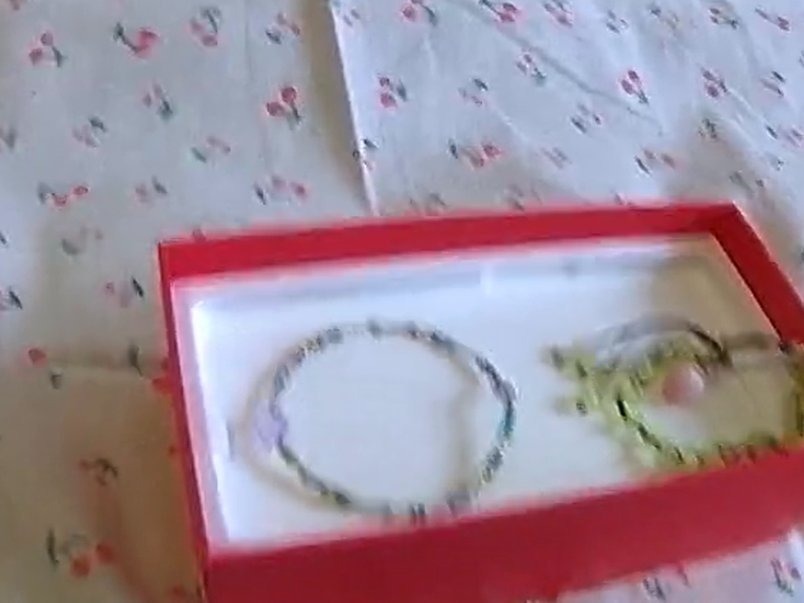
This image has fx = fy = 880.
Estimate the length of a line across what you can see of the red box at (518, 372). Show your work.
Real size ≈ 10.6 cm
Edges: (497, 214), (550, 597)
Size in pixels = √((550 − 497)² + (597 − 214)²) = 387 px
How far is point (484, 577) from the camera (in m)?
0.20
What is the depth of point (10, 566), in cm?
21.6
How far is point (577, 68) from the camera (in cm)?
34.7
